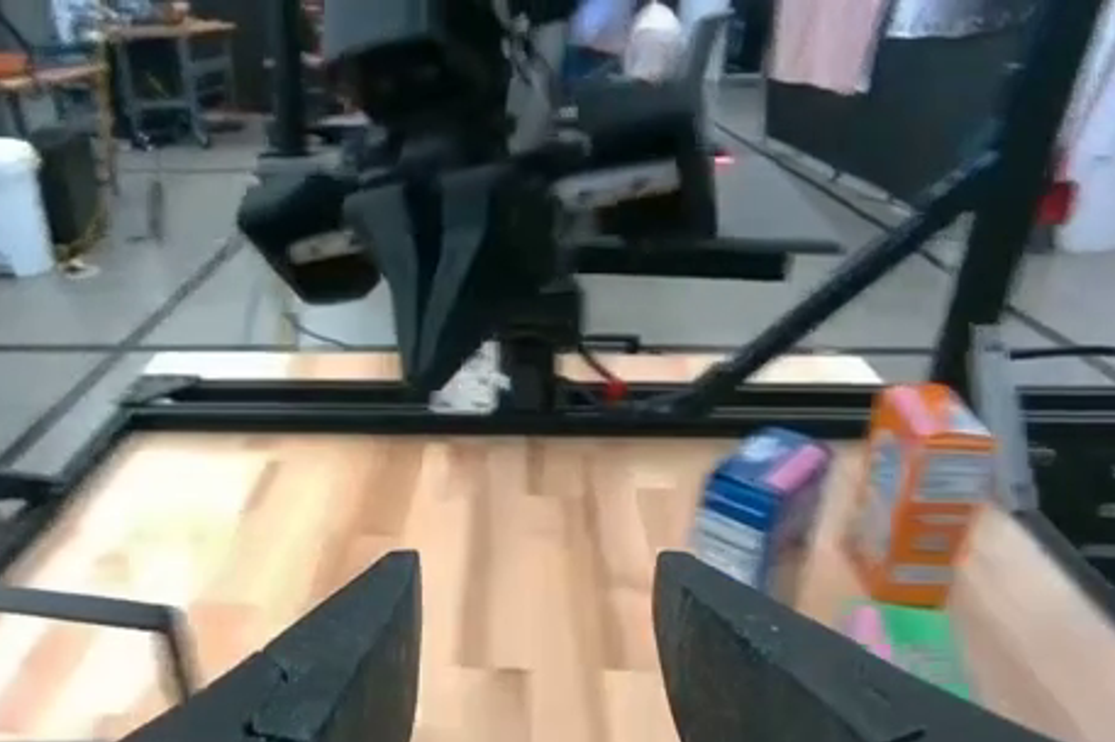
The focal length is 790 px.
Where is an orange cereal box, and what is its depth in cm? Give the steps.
Location: (925, 484)
Endpoints: (860, 481), (976, 507)
Size in the image = √((976 - 860)² + (507 - 481)²) = 119 px
Physical size ≈ 7.1 cm
Distance from the camera = focal length · physical size / size in the image = 790 · 7.1 / 119 = 47.1 cm
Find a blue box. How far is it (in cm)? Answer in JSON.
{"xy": [762, 491], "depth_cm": 40.3}
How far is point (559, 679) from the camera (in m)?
0.454
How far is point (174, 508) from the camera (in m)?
0.614
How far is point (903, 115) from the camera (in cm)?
489.6
